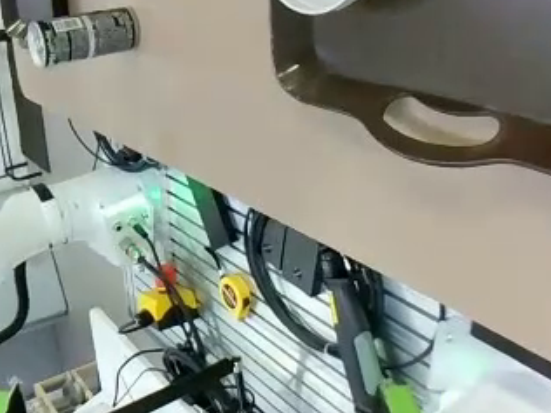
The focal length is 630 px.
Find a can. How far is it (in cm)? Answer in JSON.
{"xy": [100, 32], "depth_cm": 65.8}
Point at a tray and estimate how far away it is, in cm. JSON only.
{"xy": [518, 13], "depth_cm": 29.6}
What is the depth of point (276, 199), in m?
0.551
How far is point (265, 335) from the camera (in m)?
0.937
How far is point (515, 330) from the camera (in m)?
0.359
